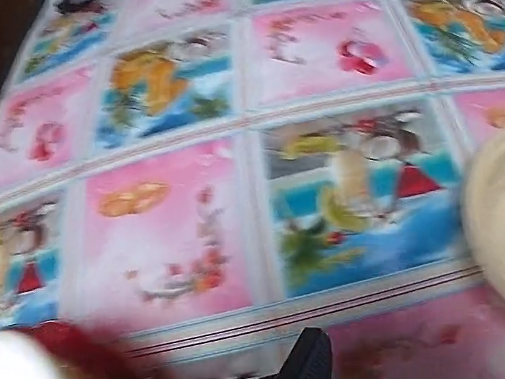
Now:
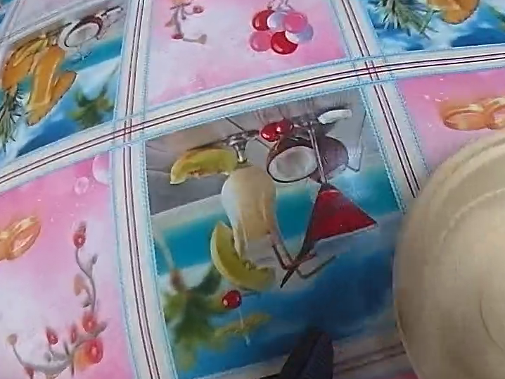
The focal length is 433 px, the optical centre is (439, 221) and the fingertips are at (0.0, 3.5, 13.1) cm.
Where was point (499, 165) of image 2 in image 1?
out of view
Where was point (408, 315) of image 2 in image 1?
[469, 250]
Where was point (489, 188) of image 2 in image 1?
out of view
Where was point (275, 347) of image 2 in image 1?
[372, 271]
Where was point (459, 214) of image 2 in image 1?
[502, 181]
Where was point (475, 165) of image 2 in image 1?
out of view
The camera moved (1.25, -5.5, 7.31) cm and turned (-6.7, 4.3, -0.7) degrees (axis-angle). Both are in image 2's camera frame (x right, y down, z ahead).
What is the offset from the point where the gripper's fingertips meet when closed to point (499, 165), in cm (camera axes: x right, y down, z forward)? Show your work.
Match in image 1: out of view, so can't triangulate
Estimated depth ≈ 19.3 cm
Right of the camera = (x − centre x) × depth ÷ focal length = (499 − 439) × 19.3 ÷ 433 = 2.7 cm
Down from the camera = (y − centre y) × depth ÷ focal length = (165 − 221) × 19.3 ÷ 433 = -2.5 cm
Offset = (right, down, depth) − fingertips = (2.7, -2.5, 19.3) − (0.0, 3.5, 13.1) = (2.7, -6.0, 6.2) cm
Between the fingers? no
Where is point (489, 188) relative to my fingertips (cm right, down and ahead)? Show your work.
Match in image 1: out of view, so can't triangulate
Estimated depth ≈ 19.8 cm
Right of the camera = (x − centre x) × depth ÷ focal length = (489 − 439) × 19.8 ÷ 433 = 2.3 cm
Down from the camera = (y − centre y) × depth ÷ focal length = (188 − 221) × 19.8 ÷ 433 = -1.5 cm
Offset = (right, down, depth) − fingertips = (2.3, -1.5, 19.8) − (0.0, 3.5, 13.1) = (2.3, -5.0, 6.7) cm
Between the fingers? no
